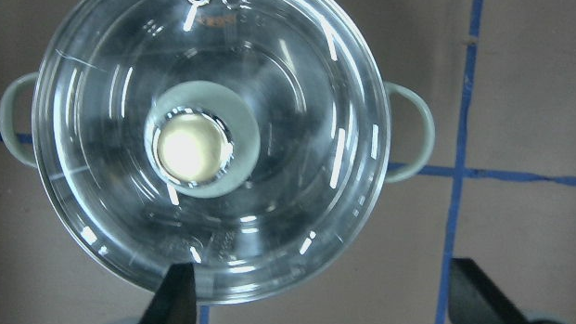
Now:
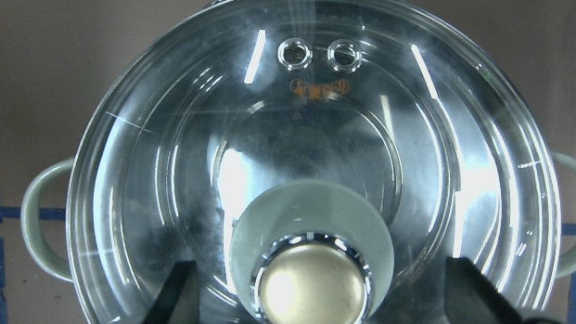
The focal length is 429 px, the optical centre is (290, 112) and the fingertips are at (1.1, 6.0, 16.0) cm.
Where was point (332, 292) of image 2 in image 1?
[207, 148]
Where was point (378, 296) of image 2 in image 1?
[247, 165]
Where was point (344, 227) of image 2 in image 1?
[225, 114]
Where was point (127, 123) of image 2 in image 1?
[81, 47]
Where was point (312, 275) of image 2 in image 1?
[196, 134]
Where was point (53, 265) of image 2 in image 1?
[23, 154]
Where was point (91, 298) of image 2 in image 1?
[48, 173]
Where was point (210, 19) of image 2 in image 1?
out of view
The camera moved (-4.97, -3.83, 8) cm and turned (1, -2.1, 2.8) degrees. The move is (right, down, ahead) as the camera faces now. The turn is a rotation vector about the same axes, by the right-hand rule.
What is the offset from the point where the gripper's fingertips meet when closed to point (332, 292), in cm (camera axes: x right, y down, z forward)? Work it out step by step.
Same point in image 1: (207, 148)
Lens distortion: small
With the camera's turn undone = (207, 148) rotated by (-1, 2.1, -2.8) degrees = (225, 159)
Parallax in y = 159 - 292 = -133 px
Pixels from centre = 159 - 112 = 47 px
Depth = (focal length * move down - pixels from centre * move ahead) / parallax = (429 * (-3.83) - 47 * 8) / (-133) = (-1643.07 - 376) / (-133) = -2019.07 / (-133) = 15.2 cm
Right of the camera = (x - centre x) * depth / focal length = (332 - 290) * 15.2 / 429 = 1.5 cm
Down from the camera = (y - centre y) * depth / focal length = (292 - 112) * 15.2 / 429 = 6.4 cm
From the fingertips = (right, down, depth) - fingertips = (1.5, 6.4, 15.2) - (1.1, 6.0, 16.0) = (0.4, 0.4, -0.8) cm
Between the fingers? yes
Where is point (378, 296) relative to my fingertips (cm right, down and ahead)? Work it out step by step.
Same point in image 1: (247, 165)
Lens distortion: small
With the camera's turn undone = (247, 165) rotated by (-1, 2.1, -2.8) degrees = (266, 174)
Parallax in y = 174 - 296 = -122 px
Pixels from centre = 174 - 112 = 62 px
Depth = (focal length * move down - pixels from centre * move ahead) / parallax = (429 * (-3.83) - 62 * 8) / (-122) = (-1643.07 - 496) / (-122) = -2139.07 / (-122) = 17.5 cm
Right of the camera = (x - centre x) * depth / focal length = (378 - 290) * 17.5 / 429 = 3.6 cm
Down from the camera = (y - centre y) * depth / focal length = (296 - 112) * 17.5 / 429 = 7.5 cm
From the fingertips = (right, down, depth) - fingertips = (3.6, 7.5, 17.5) - (1.1, 6.0, 16.0) = (2.5, 1.5, 1.5) cm
Between the fingers? maybe
